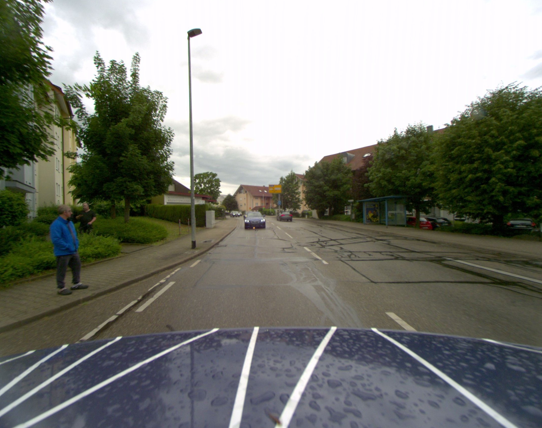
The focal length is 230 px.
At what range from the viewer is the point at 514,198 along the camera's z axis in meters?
10.8

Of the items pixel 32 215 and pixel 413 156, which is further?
pixel 413 156

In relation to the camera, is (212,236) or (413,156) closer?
(212,236)

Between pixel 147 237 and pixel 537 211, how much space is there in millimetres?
17388

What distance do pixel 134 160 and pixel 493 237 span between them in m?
18.4

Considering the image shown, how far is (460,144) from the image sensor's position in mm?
12712

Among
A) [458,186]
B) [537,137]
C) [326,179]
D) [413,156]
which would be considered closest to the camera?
[537,137]

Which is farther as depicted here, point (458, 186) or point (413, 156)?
point (413, 156)

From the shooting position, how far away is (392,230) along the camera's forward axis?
19955mm

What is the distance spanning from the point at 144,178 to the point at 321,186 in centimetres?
2416

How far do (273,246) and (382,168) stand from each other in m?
12.7

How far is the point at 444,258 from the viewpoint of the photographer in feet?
29.2

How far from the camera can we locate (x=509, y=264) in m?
8.11

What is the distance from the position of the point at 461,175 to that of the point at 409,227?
37.2ft

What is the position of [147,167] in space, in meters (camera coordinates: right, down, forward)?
(-6.16, -2.30, 10.95)

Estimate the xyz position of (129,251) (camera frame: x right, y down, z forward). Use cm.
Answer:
(-567, 149, 874)

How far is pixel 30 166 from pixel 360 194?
77.3 feet

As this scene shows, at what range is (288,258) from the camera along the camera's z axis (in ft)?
28.6

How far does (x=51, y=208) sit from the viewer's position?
18.9 m

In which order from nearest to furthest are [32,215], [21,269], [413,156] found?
[21,269], [32,215], [413,156]

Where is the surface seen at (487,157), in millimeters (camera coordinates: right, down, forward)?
(9789, -2566, 11075)

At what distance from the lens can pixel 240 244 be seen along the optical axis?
11.5 meters

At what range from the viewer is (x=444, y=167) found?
13.3 meters
